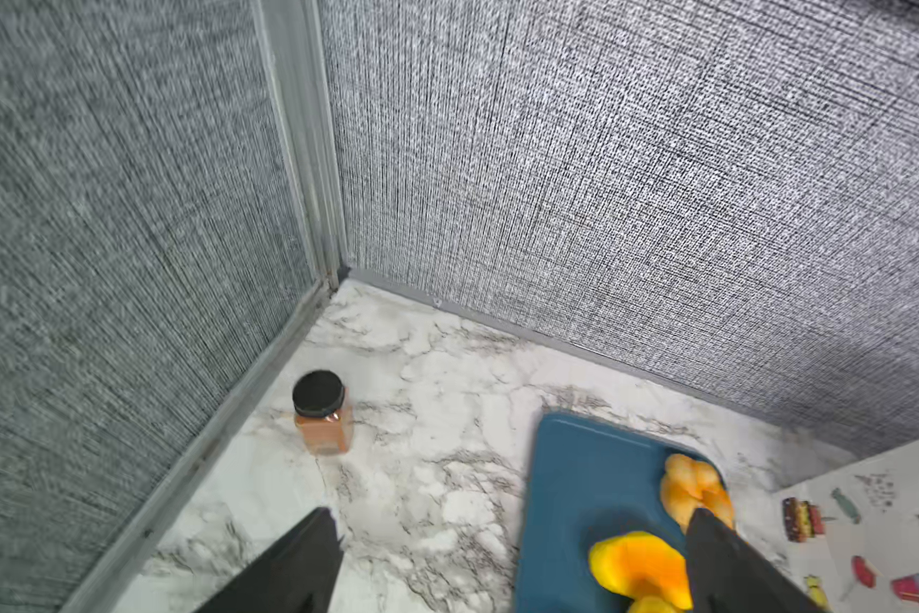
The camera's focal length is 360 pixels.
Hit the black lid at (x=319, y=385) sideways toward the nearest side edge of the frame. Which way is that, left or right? left
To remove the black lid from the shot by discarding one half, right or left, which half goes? left
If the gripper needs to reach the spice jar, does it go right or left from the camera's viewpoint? left
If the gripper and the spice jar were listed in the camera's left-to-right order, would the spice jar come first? yes
